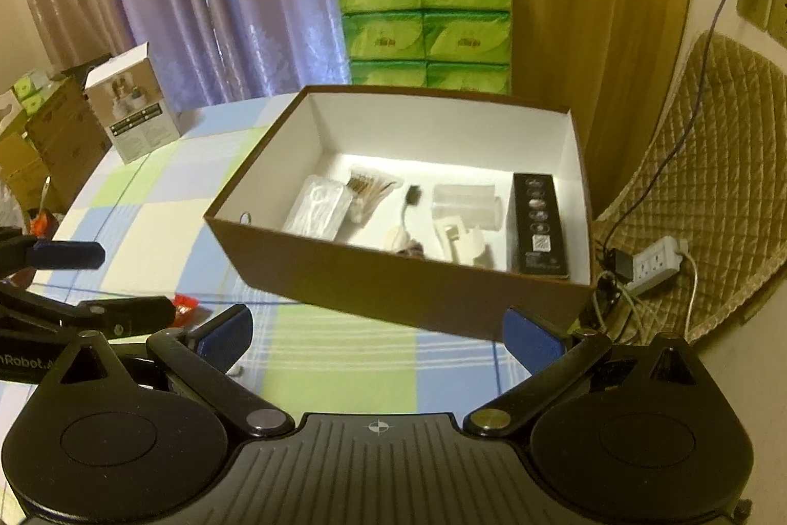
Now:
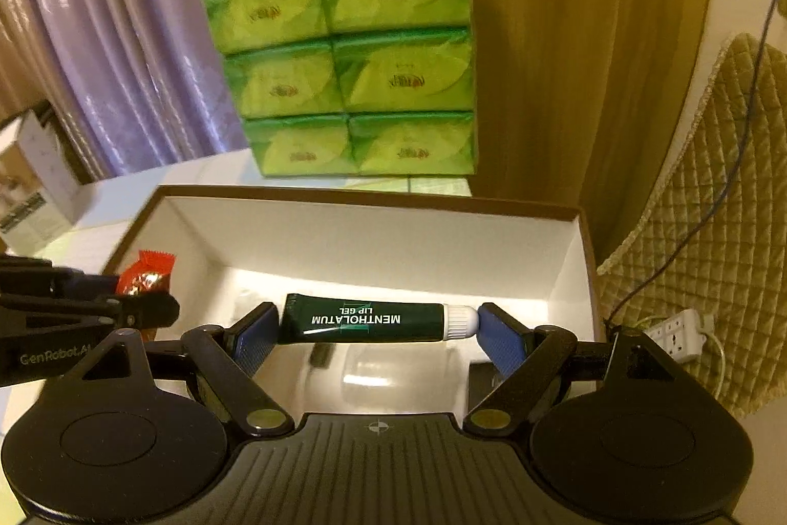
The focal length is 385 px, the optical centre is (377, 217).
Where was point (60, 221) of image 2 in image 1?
[171, 130]
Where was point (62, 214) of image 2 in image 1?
[173, 125]
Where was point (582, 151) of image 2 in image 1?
[586, 114]
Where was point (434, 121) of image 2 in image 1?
[484, 70]
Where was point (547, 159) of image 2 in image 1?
hidden
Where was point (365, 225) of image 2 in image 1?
[449, 112]
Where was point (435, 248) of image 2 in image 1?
[488, 131]
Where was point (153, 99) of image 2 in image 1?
[216, 61]
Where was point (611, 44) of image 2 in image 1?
[608, 34]
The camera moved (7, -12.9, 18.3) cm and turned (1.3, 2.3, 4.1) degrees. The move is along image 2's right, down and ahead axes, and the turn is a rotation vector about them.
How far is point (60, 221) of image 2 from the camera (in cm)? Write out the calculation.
Same point in image 1: (171, 130)
Lens distortion: too large to triangulate
Depth: about 45.7 cm
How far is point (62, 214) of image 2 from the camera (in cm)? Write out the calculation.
Same point in image 1: (173, 125)
Lens distortion: too large to triangulate
Depth: about 45.4 cm
